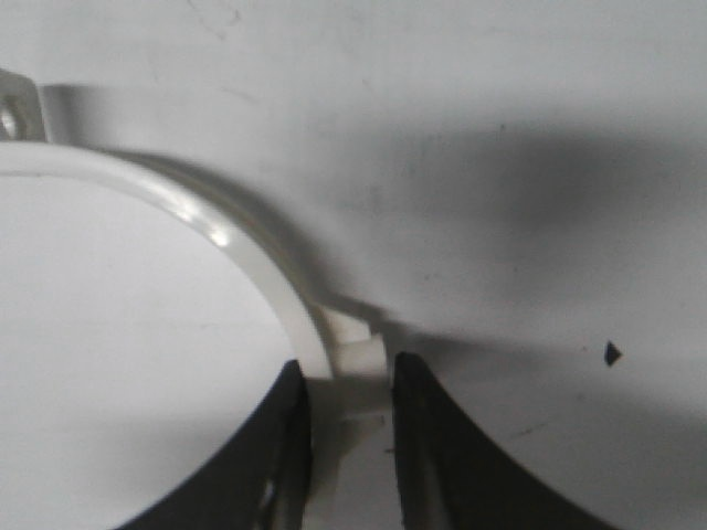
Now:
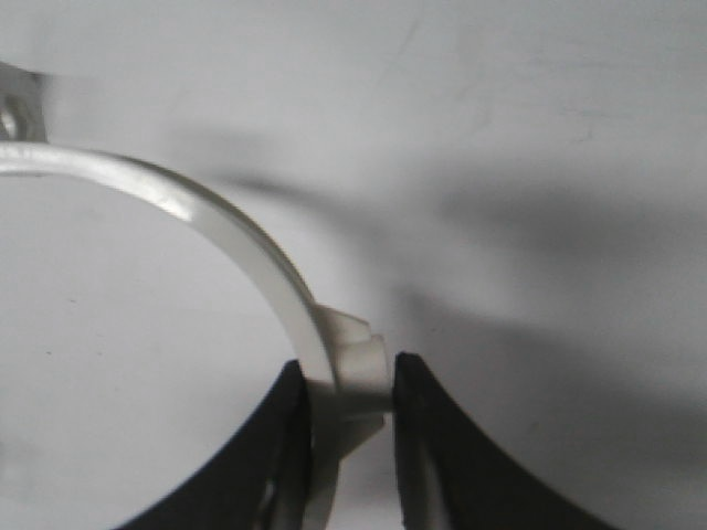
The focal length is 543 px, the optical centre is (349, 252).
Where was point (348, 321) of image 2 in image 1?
moved
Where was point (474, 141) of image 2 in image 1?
out of view
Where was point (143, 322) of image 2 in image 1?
out of view
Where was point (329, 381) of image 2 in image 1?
moved
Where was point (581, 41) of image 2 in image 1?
out of view
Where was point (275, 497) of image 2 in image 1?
on the gripper
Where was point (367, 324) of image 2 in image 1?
moved
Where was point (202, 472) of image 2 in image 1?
on the gripper
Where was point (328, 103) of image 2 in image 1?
out of view
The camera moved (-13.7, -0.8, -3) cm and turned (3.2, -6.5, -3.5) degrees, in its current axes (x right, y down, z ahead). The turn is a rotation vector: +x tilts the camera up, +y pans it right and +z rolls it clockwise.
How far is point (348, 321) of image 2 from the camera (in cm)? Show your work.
Same point in image 1: it moved, so can't triangulate
Estimated depth ≈ 11.2 cm
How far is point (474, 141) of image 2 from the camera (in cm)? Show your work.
Same point in image 1: out of view, so can't triangulate
Estimated depth ≈ 17.4 cm
